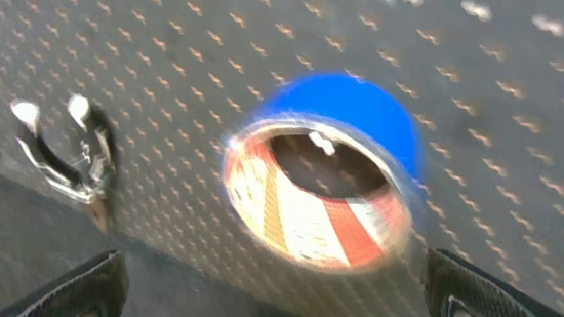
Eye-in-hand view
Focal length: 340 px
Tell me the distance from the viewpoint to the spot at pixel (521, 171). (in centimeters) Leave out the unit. 16
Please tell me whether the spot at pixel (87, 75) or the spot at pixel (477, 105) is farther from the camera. spot at pixel (87, 75)
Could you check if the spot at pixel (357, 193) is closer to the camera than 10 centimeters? no
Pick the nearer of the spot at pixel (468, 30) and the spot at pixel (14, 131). spot at pixel (468, 30)
